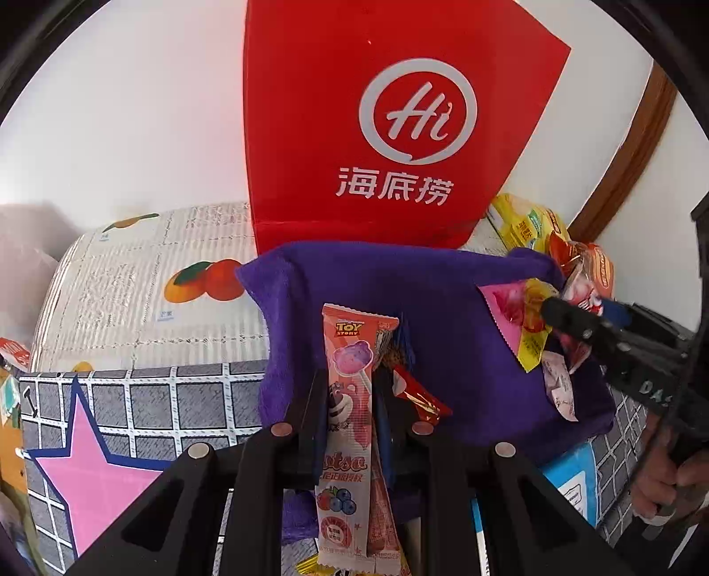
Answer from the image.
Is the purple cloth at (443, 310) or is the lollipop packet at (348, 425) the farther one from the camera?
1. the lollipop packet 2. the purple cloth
2. the purple cloth
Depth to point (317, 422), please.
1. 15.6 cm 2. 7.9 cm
2. 7.9 cm
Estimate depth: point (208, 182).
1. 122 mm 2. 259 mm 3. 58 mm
2. 259 mm
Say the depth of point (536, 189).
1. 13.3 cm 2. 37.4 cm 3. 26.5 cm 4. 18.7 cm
2. 37.4 cm
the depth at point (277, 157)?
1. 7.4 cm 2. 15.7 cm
2. 15.7 cm
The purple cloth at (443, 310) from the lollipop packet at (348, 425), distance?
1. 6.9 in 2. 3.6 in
1. 6.9 in
